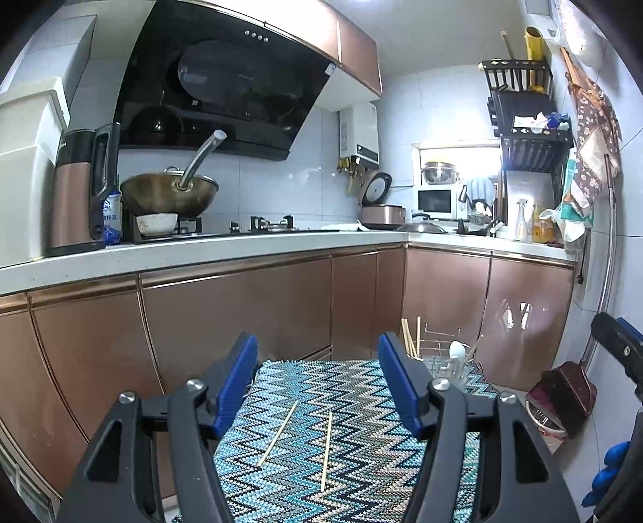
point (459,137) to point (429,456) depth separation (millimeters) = 1323
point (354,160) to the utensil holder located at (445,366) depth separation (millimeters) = 1161
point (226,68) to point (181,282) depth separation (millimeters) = 164
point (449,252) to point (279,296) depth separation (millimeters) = 417
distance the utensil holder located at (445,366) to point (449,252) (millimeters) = 820
